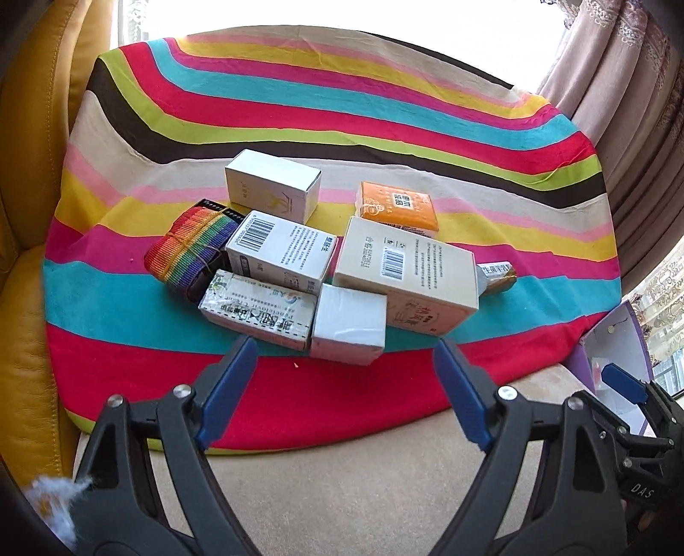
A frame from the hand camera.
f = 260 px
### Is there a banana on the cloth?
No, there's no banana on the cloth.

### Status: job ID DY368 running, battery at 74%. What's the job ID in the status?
DY368

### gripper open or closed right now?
It's open.

### Along the viewing direction, how far away is the surface at (235, 463)?
roughly 11.4 centimeters

### How far does the camera sit from the larger cream box at (406, 274)?
roughly 15.9 centimeters

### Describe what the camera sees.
Several small boxes, a rainbow-coloured woven item and a partly hidden brown object sit on a brightly striped cloth, with black and blue gripper fingers in the foreground.

